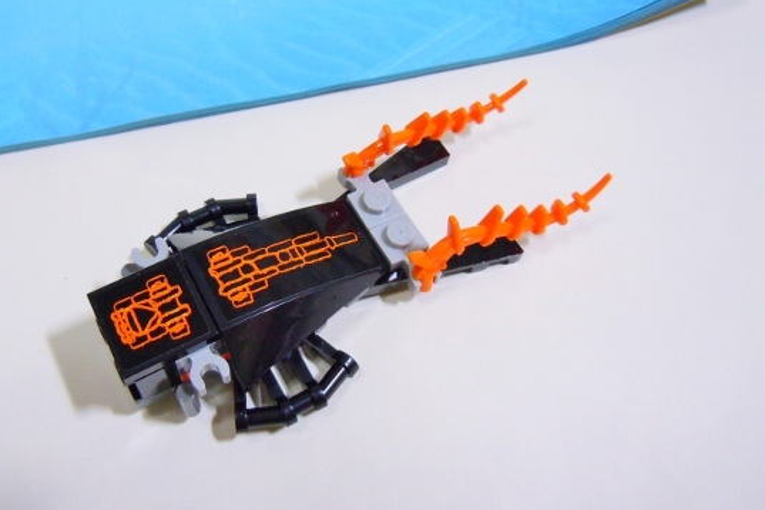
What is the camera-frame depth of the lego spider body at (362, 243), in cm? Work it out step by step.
Edges: (121, 383), (526, 83)
Physical size across the view: about 9.1 cm
Size in the image = sqrt((526 - 121)^2 + (383 - 83)^2) = 504 px
Focal length: about 790 px
Distance = focal length * physical size / size in the image = 790 * 9.1 / 504 = 14.3 cm
